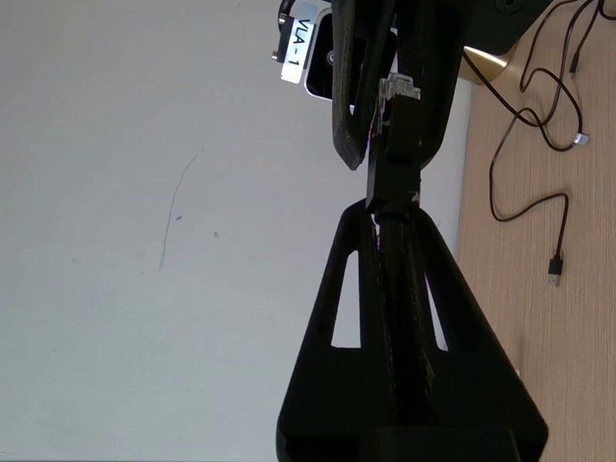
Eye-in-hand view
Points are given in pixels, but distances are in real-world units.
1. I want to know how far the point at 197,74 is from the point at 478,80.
15.9 inches or so.
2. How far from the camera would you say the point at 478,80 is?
Its depth is about 25.4 inches.
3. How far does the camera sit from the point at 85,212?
Looks like 19.9 inches.
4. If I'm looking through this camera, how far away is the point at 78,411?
That's 18.2 inches.
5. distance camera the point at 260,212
The depth is 21.6 inches.
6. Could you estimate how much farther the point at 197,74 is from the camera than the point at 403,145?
18.6 inches, approximately.
